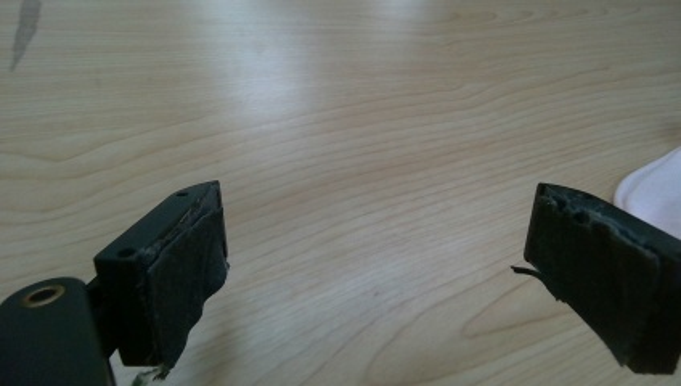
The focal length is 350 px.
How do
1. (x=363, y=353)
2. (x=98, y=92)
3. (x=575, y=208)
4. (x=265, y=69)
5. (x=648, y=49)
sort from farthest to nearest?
(x=648, y=49), (x=265, y=69), (x=98, y=92), (x=363, y=353), (x=575, y=208)

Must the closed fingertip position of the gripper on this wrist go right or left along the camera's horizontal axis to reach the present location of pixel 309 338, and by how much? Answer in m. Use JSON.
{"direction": "left", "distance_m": 0.020}

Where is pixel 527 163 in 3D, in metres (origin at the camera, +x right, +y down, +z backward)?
(0.101, -0.015, -0.185)

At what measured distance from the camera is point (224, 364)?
0.101 m

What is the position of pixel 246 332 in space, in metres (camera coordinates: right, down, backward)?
(-0.029, 0.044, -0.108)

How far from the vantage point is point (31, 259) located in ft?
0.360

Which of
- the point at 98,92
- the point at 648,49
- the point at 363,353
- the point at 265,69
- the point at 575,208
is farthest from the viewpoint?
the point at 648,49

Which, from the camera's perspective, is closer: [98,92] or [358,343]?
[358,343]

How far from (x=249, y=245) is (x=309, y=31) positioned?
0.166 m

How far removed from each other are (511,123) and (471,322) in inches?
5.26

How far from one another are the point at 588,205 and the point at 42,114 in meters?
0.198

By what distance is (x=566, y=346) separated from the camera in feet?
0.403

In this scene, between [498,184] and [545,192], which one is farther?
[498,184]

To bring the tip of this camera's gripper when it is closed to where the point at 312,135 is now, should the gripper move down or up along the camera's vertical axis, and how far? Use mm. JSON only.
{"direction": "up", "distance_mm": 34}

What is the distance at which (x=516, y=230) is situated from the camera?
0.504 feet

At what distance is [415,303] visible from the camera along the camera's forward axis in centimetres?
12.4

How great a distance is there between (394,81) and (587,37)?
23.6 centimetres

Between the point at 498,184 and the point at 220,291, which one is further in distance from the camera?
the point at 498,184

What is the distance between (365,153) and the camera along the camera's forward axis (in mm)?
168

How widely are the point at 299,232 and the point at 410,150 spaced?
0.075 m

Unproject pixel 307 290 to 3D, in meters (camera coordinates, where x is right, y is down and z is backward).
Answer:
(-0.011, 0.034, -0.120)

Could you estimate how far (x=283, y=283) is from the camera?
0.120m

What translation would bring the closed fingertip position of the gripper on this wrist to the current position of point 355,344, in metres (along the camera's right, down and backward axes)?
(-0.005, 0.043, 0.001)

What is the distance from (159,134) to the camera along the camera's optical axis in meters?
0.152

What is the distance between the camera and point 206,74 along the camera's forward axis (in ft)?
0.605

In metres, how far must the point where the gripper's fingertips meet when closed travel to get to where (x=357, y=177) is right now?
0.046

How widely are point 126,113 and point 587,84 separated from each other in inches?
11.94
